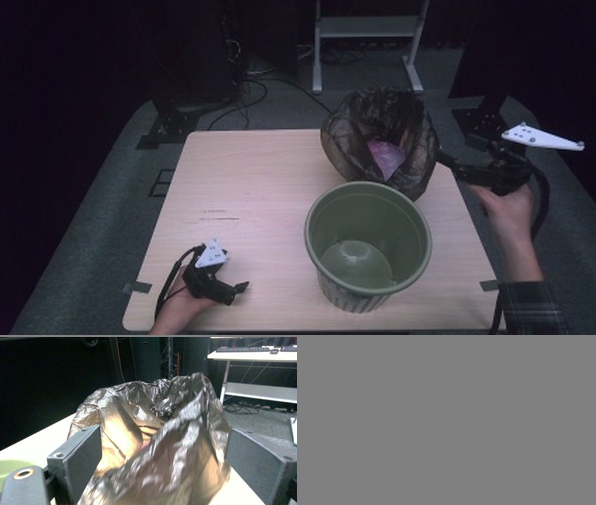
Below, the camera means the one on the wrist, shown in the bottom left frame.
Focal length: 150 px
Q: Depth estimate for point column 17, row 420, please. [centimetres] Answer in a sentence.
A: From where the picture was taken, point column 17, row 420 is about 101.3cm away.
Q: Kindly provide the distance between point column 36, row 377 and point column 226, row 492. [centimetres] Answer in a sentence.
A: A straight line from point column 36, row 377 to point column 226, row 492 would be 125.8cm long.
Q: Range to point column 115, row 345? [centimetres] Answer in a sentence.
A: Along the camera's viewing axis, point column 115, row 345 is 136.9cm out.
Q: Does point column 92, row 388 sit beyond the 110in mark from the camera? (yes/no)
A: No
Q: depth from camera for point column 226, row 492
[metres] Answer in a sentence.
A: The camera sees point column 226, row 492 at a depth of 0.344m.
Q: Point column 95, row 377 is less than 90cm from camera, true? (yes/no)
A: No
